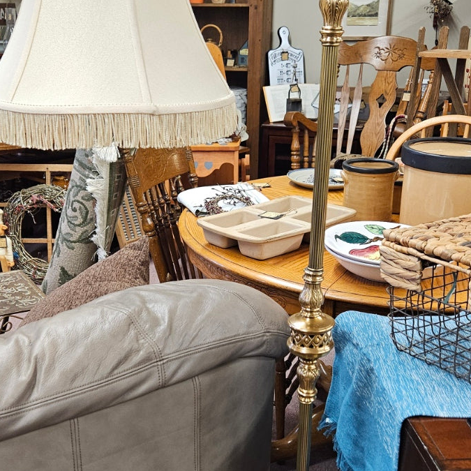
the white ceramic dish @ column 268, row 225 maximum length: 0.34 meters
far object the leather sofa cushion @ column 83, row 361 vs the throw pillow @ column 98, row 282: the throw pillow
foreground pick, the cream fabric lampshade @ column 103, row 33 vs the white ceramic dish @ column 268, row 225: the cream fabric lampshade
